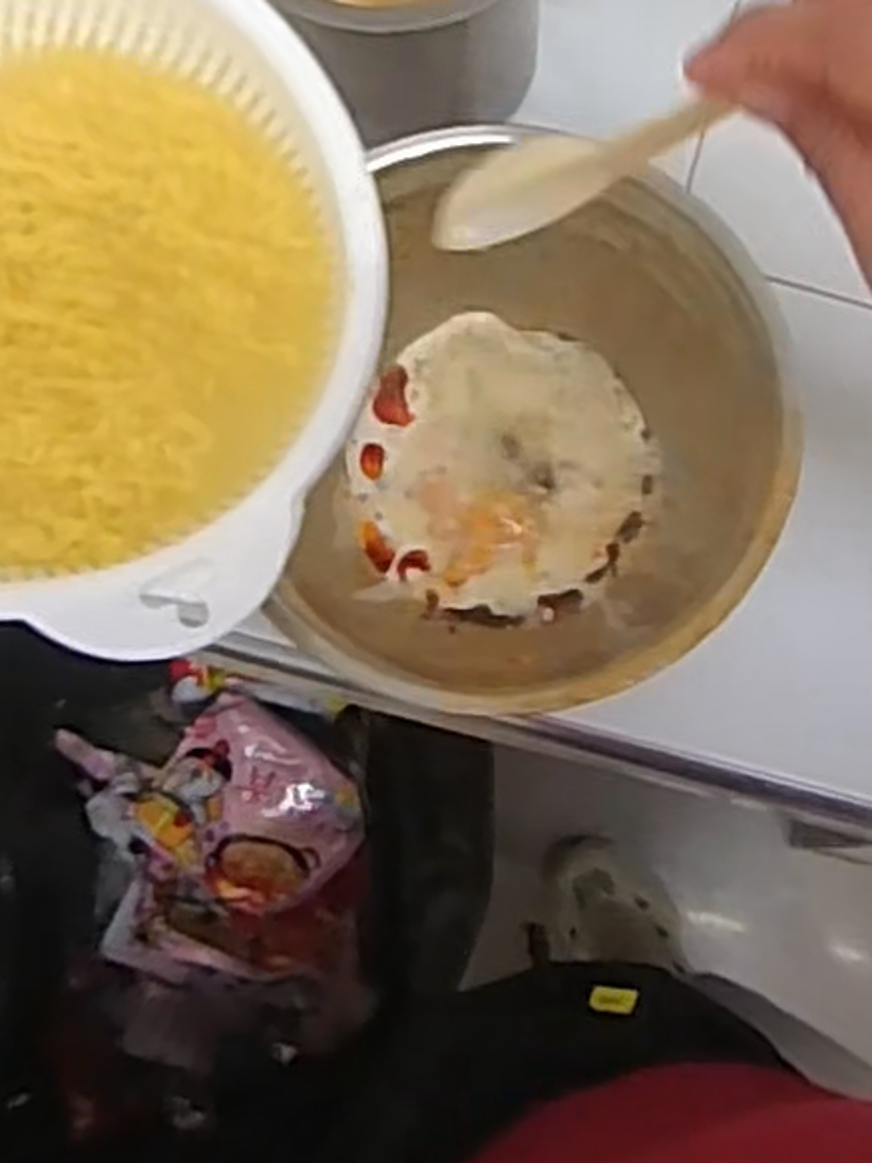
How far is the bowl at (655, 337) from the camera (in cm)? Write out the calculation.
Edges: (525, 127), (525, 715)
Physical size ≈ 21.0 cm
Apparent size = 715 - 127 = 588 px
Focal length ≈ 1330 px
Distance = focal length * physical size / apparent size = 1330 * 21.0 / 588 = 47.5 cm
